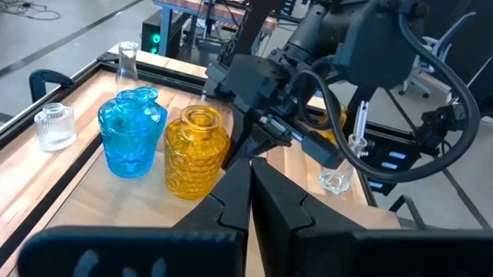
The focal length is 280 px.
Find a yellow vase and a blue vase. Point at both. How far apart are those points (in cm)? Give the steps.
Yellow vase: pixel (197, 138), depth ~ 30.2 cm
Blue vase: pixel (131, 116), depth ~ 30.3 cm
Gap in the image plane ~ 7.5 cm
Depth gap = 30.3 - 30.2 = 0.1 cm
Straight-line distance = sqrt(gap in the image plane**2 + depth gap**2) = sqrt(7.5**2 + 0.1**2) = 7.5 cm
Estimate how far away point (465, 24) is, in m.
3.156
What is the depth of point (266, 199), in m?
0.078
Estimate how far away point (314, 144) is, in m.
0.260
